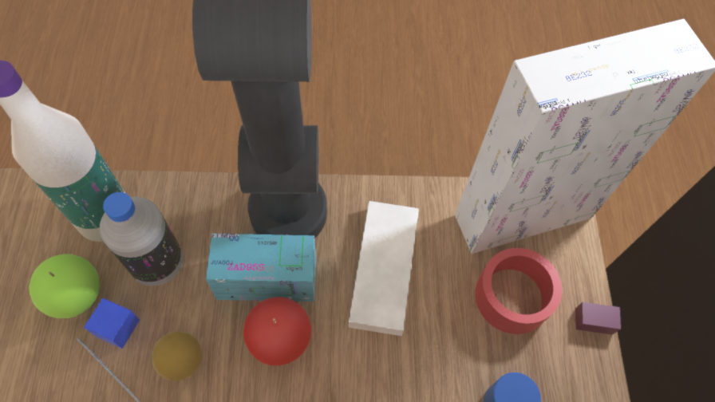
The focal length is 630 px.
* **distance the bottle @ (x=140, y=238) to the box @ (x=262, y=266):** 13.9 centimeters
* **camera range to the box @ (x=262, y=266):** 73.7 centimeters
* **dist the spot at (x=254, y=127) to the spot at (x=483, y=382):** 41.5 centimeters
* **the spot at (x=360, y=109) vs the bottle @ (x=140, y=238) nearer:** The bottle @ (x=140, y=238)
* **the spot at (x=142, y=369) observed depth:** 75.2 centimeters
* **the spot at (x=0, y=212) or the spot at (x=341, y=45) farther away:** The spot at (x=341, y=45)
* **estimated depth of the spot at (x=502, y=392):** 69.7 centimeters
